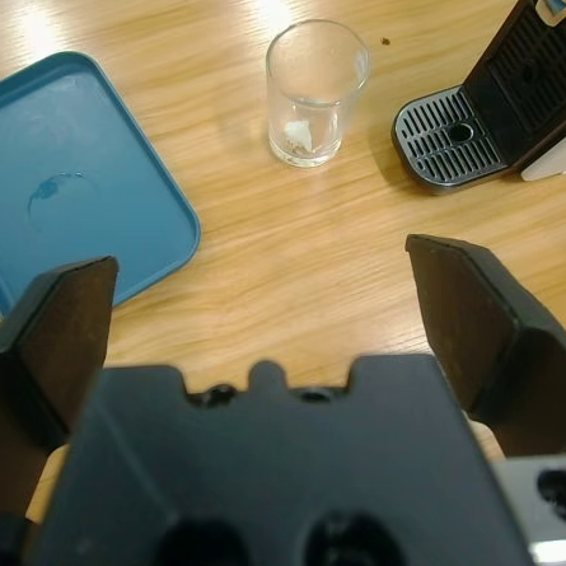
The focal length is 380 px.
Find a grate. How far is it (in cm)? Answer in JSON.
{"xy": [447, 149], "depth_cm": 30.7}
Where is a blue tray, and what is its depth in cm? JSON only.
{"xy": [51, 178], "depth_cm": 32.7}
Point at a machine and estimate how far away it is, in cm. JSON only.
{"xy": [557, 98], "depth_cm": 24.5}
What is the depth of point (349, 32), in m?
0.262
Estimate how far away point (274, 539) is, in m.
0.039
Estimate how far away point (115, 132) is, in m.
0.337
